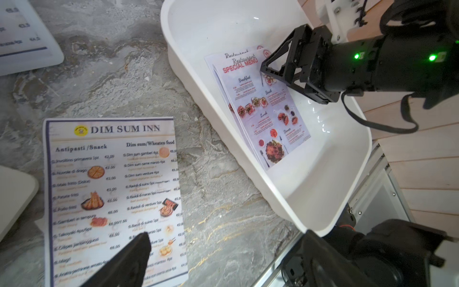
If you stood behind the camera looking the way it points, which hand would be on the side of the menu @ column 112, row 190: left or right?
left
Relative to the menu, is a leftward gripper move in the camera view a move away from or toward it?
toward
